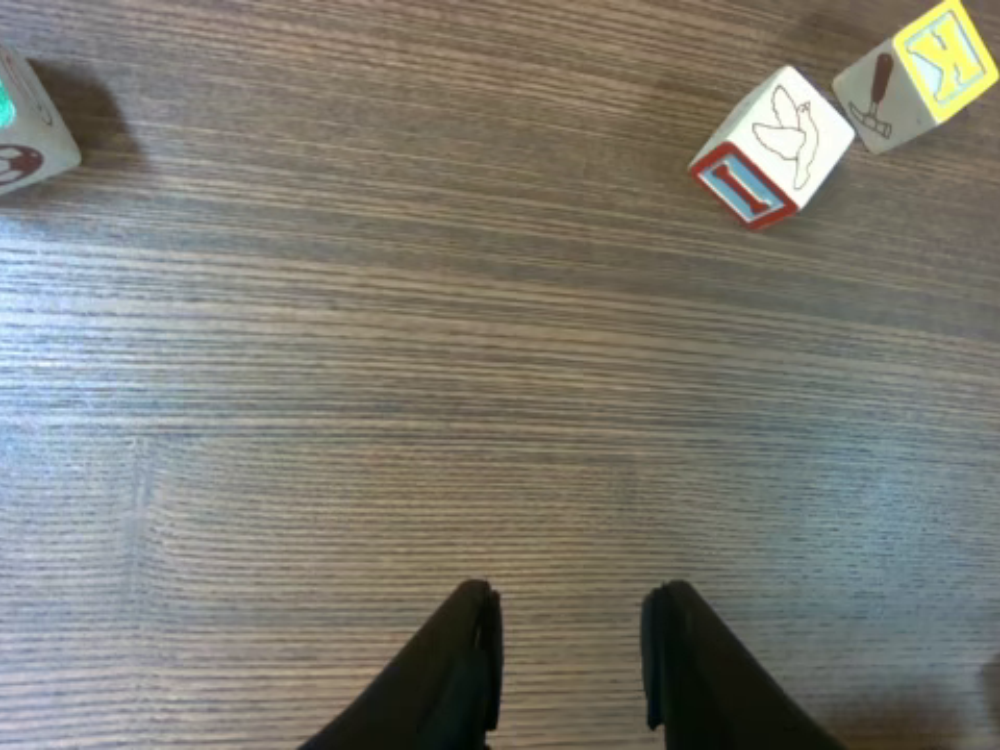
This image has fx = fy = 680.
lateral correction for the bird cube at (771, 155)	Right
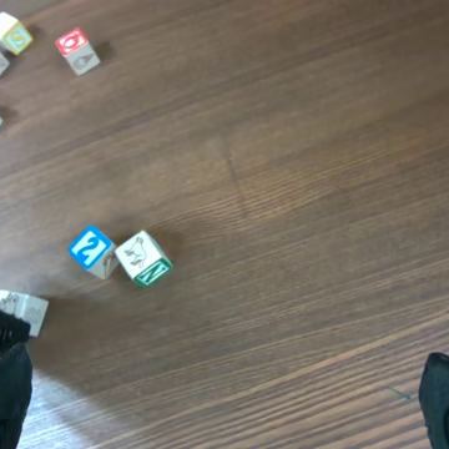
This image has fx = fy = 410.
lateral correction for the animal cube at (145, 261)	Left
